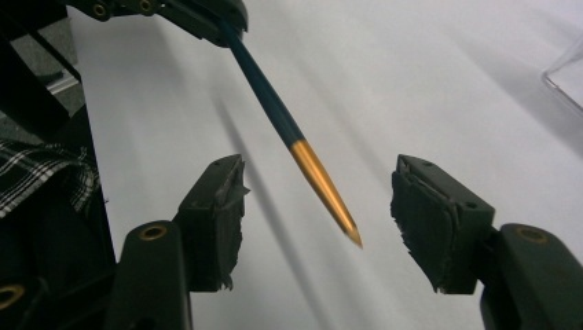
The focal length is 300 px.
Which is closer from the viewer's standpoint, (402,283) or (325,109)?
(402,283)

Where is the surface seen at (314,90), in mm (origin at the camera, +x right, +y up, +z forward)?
(17, 54, 218)

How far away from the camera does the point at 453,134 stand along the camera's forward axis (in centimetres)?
19.1

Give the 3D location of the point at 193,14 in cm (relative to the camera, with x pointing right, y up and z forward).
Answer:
(-4.7, 7.2, 14.2)

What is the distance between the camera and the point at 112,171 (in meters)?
0.213

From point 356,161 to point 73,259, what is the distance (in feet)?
0.803

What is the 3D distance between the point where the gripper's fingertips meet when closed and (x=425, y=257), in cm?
4.6

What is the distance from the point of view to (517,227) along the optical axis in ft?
0.220

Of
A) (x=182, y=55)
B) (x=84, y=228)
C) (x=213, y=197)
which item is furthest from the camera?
(x=84, y=228)

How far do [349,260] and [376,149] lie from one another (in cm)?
7.2

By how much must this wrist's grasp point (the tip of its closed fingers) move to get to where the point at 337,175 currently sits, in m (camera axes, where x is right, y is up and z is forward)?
(0.021, 0.000, 0.079)

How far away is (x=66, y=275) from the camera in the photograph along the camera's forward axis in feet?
0.782

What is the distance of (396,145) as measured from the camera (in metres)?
0.194

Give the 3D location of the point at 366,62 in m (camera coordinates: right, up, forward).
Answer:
(0.056, 0.075, 0.221)

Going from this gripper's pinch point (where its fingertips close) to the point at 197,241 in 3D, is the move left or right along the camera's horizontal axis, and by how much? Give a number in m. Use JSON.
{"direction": "left", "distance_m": 0.031}

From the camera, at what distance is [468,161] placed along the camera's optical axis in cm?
18.3

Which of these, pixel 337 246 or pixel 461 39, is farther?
pixel 461 39

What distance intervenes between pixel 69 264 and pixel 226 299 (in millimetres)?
162

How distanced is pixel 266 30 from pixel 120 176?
159 millimetres

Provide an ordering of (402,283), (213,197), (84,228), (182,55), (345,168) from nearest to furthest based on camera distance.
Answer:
(213,197) < (402,283) < (345,168) < (182,55) < (84,228)

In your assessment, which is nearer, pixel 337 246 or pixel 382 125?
pixel 337 246

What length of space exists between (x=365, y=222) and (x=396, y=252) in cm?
2.4

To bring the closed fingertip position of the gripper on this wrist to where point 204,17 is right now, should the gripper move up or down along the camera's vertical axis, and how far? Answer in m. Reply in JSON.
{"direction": "up", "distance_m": 0.078}

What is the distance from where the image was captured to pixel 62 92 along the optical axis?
1.207m

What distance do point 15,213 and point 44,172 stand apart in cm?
3.8

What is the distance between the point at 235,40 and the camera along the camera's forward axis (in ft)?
0.463

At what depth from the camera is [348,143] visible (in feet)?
0.650
